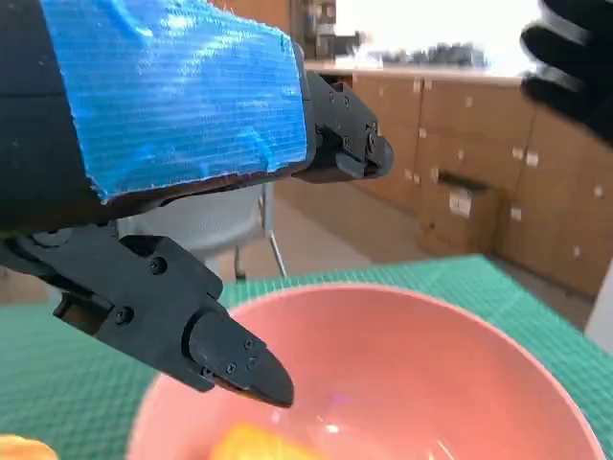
The distance between the lens and the surface at (x=25, y=446) is 8.1 inches.
Between the surface at (x=399, y=303) and the surface at (x=25, y=446), the distance is 9.3 inches.
The segment joining the surface at (x=501, y=343) and the surface at (x=542, y=215) has a length of 66.2 inches.
The estimated distance from the surface at (x=411, y=196) to the surface at (x=170, y=443) is 89.3 inches.
